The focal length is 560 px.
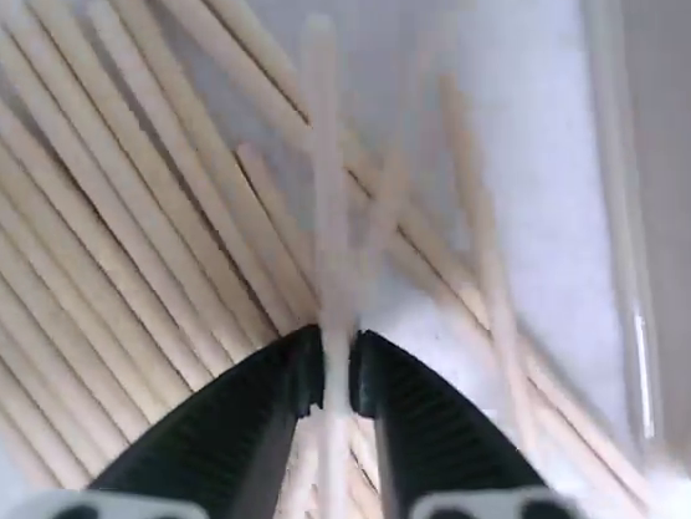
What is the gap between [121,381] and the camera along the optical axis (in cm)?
13.0

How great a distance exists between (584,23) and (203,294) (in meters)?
0.100

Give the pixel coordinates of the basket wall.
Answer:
(686, 201)

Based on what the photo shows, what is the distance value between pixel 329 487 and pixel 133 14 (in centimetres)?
11.4

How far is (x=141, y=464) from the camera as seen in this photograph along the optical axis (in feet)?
0.285

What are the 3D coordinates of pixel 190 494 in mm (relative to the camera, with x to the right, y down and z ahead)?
(-22, 34, 82)

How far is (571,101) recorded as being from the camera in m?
0.120

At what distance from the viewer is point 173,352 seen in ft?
0.424

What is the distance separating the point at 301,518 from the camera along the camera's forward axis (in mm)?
142

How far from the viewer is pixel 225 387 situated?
0.349 feet

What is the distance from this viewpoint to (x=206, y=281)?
125 millimetres

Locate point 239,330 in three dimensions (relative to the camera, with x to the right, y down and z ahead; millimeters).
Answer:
(-24, 16, 129)

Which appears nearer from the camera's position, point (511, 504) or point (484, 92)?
point (511, 504)

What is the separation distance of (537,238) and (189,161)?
7.9cm

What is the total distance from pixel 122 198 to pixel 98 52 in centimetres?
2.9

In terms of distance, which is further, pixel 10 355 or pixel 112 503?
pixel 10 355

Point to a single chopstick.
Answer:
(322, 176)

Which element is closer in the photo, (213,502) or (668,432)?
(213,502)

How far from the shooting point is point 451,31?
11.4 centimetres
